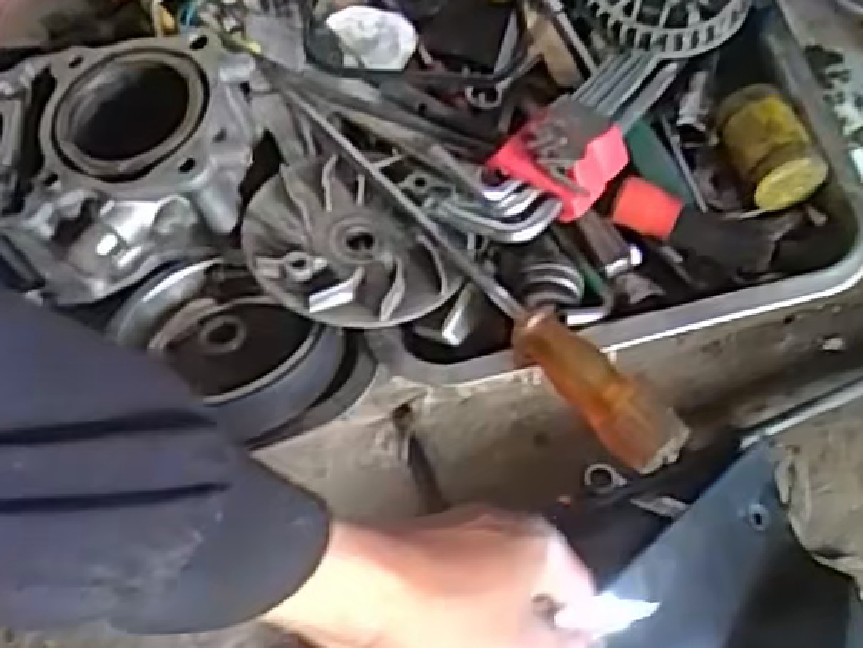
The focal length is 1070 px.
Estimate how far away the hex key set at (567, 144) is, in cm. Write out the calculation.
Endpoints: (479, 234), (680, 61)
Physical size ≈ 13.3 cm
Apparent size = √((680 − 479)² + (234 − 61)²) = 265 px
Distance = focal length × physical size ÷ apparent size = 1070 × 13.3 ÷ 265 = 53.7 cm
